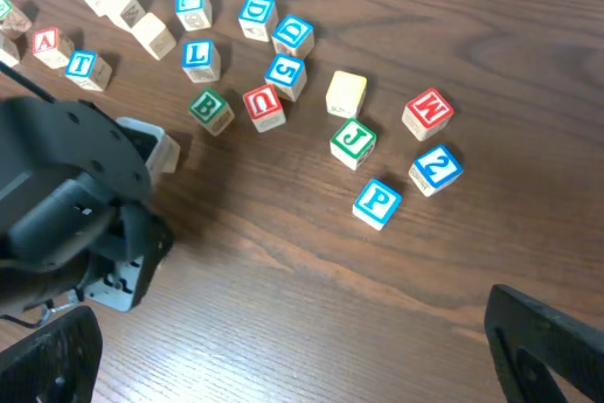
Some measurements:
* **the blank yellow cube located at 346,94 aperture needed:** 0.03 m
